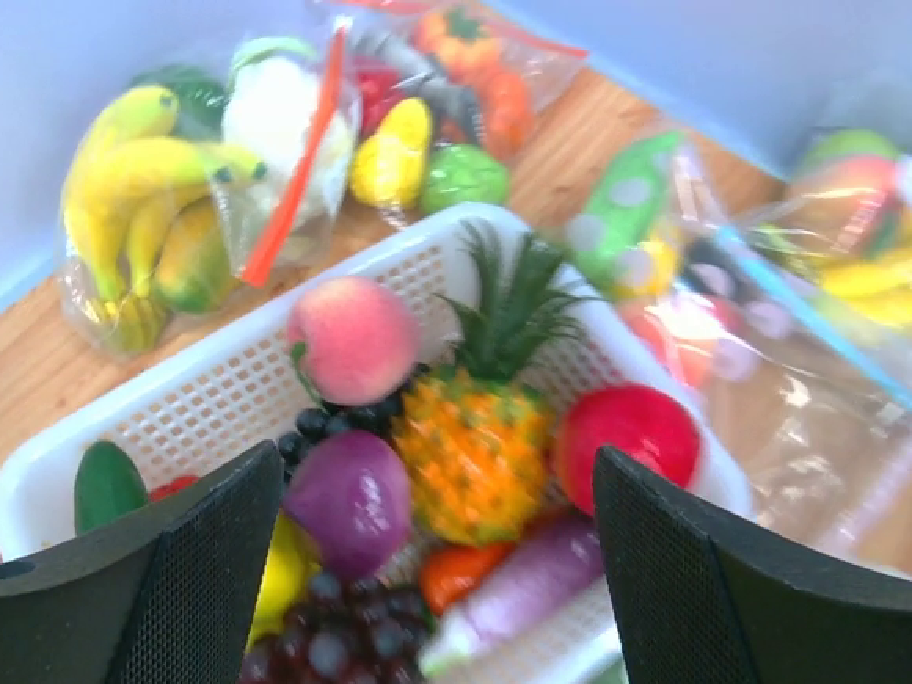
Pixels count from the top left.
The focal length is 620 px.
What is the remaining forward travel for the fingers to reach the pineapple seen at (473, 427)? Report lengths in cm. 12 cm
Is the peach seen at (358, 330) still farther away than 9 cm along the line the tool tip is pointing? Yep
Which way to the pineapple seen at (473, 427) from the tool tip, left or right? Right
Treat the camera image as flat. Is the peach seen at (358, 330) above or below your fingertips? Above
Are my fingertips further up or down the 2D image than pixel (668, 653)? Up
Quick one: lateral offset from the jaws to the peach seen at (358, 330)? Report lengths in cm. Left by 4 cm
